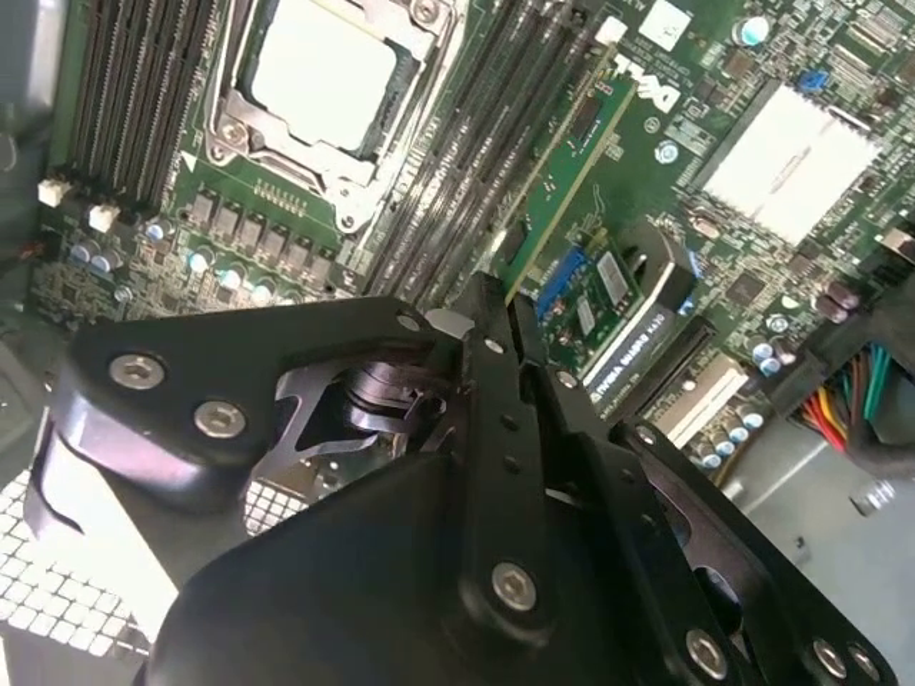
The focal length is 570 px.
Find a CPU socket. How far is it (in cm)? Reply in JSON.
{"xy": [325, 86], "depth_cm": 19.8}
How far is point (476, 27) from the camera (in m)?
0.191
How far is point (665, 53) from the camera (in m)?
0.191
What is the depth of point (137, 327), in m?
0.079
